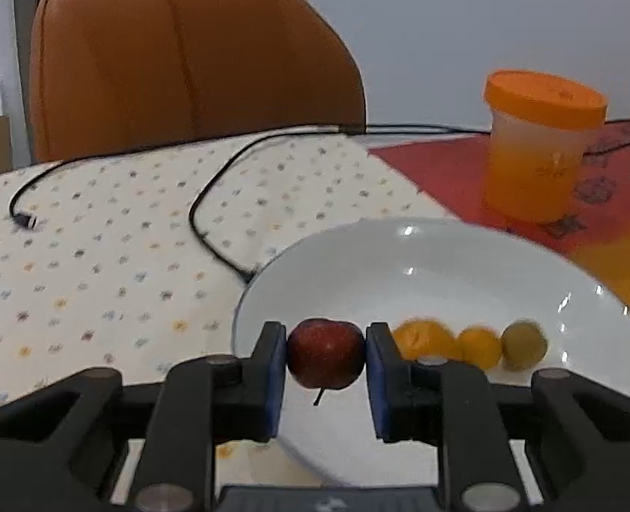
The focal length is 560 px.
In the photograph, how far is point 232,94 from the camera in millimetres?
703

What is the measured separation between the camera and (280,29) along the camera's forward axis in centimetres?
71.1

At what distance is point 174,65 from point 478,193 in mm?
403

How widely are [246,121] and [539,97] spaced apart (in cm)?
43.1

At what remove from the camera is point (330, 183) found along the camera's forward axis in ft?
1.534

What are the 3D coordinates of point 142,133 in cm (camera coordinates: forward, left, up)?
(60.4, 19.8, 13.6)

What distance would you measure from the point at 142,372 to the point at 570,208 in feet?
1.244

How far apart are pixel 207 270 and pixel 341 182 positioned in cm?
16.8

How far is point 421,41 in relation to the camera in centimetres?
120.3

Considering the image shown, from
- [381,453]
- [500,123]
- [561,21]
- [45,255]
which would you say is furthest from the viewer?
[561,21]

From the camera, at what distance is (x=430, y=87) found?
122.0 centimetres

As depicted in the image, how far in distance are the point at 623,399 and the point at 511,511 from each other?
1.53 inches

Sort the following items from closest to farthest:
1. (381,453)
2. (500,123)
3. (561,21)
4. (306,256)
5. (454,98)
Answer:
(381,453)
(306,256)
(500,123)
(561,21)
(454,98)

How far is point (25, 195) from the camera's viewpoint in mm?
421

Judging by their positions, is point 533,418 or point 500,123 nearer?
point 533,418

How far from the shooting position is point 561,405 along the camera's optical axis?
8.4 centimetres

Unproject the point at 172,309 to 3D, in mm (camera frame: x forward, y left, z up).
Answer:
(318, 83, -32)

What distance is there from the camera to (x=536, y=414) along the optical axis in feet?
0.305

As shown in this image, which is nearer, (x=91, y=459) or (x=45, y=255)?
(x=91, y=459)

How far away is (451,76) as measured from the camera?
114.4 centimetres

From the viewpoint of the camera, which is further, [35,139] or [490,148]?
[35,139]

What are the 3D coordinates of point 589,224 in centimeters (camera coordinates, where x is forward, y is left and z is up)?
(43.8, -23.5, 2.3)

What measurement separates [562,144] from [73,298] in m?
0.363
